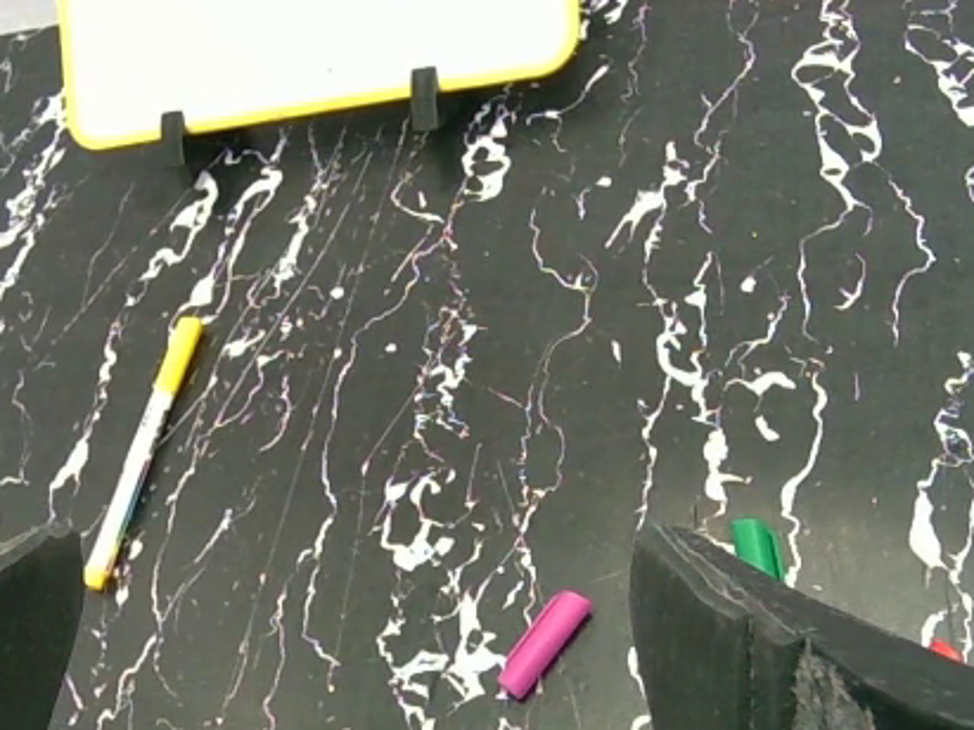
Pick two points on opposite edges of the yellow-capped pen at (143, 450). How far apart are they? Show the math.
Physical span ≈ 14.1 cm
Opposite edges: (94, 588), (192, 316)
Span in pixels = √((192 - 94)² + (588 - 316)²) = 289 px
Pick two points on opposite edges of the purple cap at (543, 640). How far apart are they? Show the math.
Physical span ≈ 4.2 cm
Opposite edges: (505, 690), (579, 594)
Span in pixels = √((579 - 505)² + (690 - 594)²) = 121 px
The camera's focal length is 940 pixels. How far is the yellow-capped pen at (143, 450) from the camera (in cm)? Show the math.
Distance = focal length · physical span / span in pixels = 940 · 14.1 / 289 = 45.9 cm
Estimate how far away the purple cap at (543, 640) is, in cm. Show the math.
Distance = focal length · physical span / span in pixels = 940 · 4.2 / 121 = 32.6 cm
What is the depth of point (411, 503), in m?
0.382
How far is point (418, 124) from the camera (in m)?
0.456
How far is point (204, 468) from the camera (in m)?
0.427
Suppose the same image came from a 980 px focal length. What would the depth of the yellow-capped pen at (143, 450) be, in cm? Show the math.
Distance = focal length · physical span / span in pixels = 980 · 14.1 / 289 = 47.8 cm
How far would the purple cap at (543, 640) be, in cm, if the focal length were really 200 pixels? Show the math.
Distance = focal length · physical span / span in pixels = 200 · 4.2 / 121 = 6.9 cm
